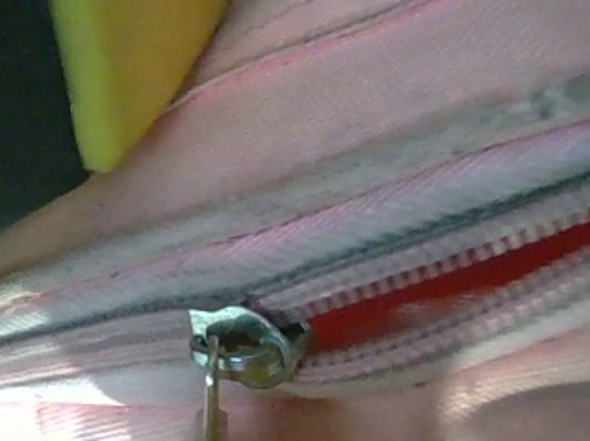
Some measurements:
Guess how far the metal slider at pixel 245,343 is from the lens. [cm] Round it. 10 cm
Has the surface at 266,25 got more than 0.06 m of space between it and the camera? yes
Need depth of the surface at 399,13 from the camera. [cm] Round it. 9 cm
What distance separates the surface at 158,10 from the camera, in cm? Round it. 9 cm
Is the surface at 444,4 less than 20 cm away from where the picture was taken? yes
